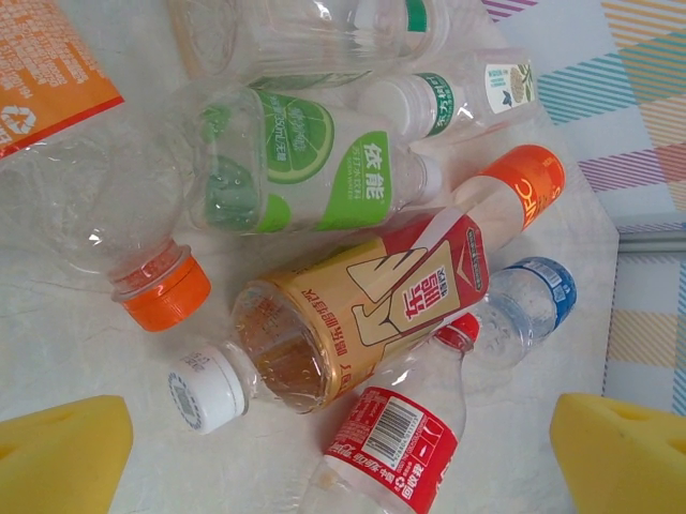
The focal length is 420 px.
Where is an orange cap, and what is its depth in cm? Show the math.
Position in the image: (161, 289)
Edges: (138, 321), (204, 275)
Span in pixels = √((204 - 138)² + (321 - 275)²) = 80 px
Real span ≈ 2.8 cm
Distance = focal length × real span / span in pixels = 420 × 2.8 / 80 = 14.7 cm
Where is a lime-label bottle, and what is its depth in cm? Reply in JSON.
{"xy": [311, 166], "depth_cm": 17.1}
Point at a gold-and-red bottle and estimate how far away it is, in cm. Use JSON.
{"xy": [364, 311], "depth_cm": 18.1}
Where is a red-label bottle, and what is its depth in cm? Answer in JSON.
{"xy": [397, 440], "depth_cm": 21.6}
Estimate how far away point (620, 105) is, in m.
0.474
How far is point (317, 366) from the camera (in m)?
0.168
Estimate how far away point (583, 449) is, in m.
0.083
